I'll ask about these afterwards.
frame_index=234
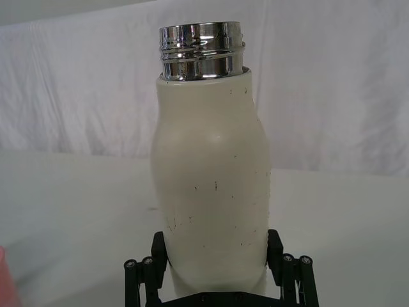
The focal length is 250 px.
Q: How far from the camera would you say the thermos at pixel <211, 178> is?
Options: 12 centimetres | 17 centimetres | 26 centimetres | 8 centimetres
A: 12 centimetres
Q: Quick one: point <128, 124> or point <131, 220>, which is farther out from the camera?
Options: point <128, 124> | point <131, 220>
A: point <128, 124>
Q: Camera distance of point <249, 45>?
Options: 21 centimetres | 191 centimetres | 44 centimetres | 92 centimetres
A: 44 centimetres
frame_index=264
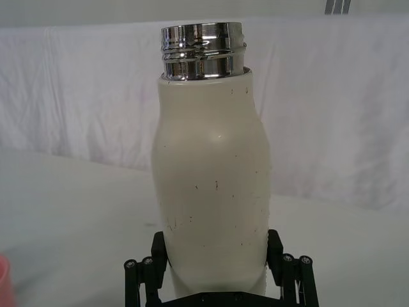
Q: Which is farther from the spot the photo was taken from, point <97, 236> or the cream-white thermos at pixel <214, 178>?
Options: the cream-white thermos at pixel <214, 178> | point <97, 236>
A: point <97, 236>
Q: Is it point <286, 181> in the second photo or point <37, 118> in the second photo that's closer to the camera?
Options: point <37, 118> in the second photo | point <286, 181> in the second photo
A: point <286, 181> in the second photo
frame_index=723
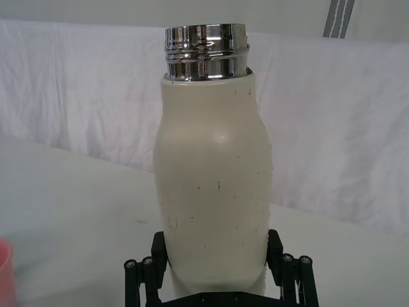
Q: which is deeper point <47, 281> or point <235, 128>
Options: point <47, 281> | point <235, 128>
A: point <47, 281>
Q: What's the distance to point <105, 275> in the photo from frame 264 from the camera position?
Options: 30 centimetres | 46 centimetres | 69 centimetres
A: 30 centimetres
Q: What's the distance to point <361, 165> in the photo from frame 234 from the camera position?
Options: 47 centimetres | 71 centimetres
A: 47 centimetres
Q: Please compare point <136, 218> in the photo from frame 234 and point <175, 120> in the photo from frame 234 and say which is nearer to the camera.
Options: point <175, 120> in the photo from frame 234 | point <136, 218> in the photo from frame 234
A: point <175, 120> in the photo from frame 234
